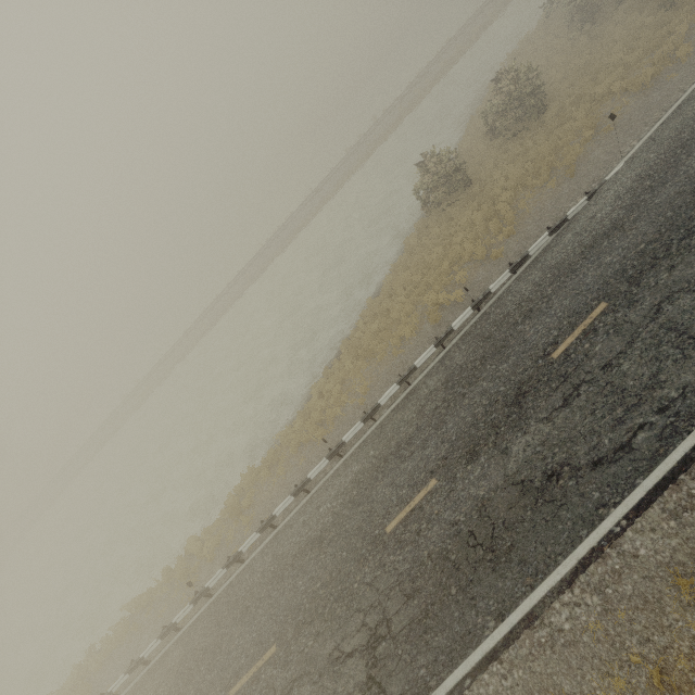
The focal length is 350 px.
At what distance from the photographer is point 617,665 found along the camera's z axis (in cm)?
657

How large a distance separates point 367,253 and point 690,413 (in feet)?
64.3

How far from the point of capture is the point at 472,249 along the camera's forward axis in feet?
52.7

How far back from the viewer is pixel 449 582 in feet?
29.5

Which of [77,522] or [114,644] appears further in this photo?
[77,522]

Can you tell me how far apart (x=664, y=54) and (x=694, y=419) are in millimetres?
16679

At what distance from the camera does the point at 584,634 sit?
23.2ft

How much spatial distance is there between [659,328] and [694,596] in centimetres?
604

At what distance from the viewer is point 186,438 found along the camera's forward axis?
2741cm

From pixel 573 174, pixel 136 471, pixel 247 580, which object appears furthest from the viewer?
pixel 136 471

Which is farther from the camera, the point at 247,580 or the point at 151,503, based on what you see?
the point at 151,503

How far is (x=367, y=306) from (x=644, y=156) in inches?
497

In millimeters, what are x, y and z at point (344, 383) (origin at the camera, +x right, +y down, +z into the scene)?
(-134, 1791, 17109)

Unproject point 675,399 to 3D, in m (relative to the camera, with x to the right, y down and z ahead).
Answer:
(7.67, 1.20, 8.11)

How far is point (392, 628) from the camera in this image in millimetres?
9227

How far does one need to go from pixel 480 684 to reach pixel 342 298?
754 inches

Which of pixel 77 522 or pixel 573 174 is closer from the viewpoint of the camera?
pixel 573 174

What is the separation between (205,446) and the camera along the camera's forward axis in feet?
79.5

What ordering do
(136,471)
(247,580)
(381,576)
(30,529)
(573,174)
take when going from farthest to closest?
(30,529), (136,471), (573,174), (247,580), (381,576)

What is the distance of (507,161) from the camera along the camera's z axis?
18.7 meters

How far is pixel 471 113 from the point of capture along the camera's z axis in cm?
2598

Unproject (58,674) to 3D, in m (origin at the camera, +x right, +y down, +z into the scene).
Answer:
(-16.60, 18.78, 19.94)
